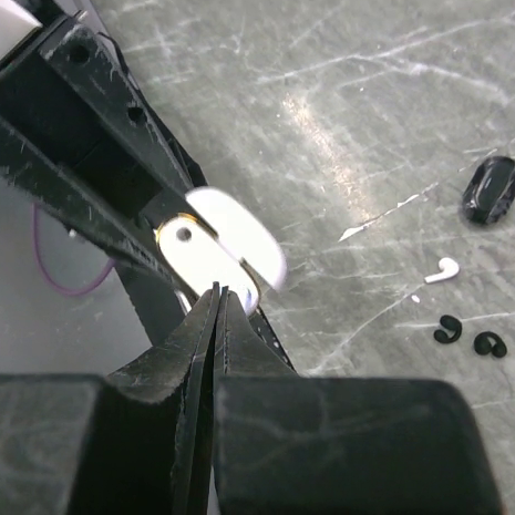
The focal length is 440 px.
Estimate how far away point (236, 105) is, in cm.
48.2
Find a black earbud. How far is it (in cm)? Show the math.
Location: (484, 348)
Edges: (474, 341), (506, 347)
Apparent size = sqrt((506 - 474)**2 + (347 - 341)**2) = 33 px
Physical size ~ 2.8 cm
Depth = focal length * physical size / apparent size = 440 * 2.8 / 33 = 37.3 cm
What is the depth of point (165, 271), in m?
0.20
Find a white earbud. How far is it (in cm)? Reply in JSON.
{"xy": [450, 268], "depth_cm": 40.2}
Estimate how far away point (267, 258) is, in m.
0.17
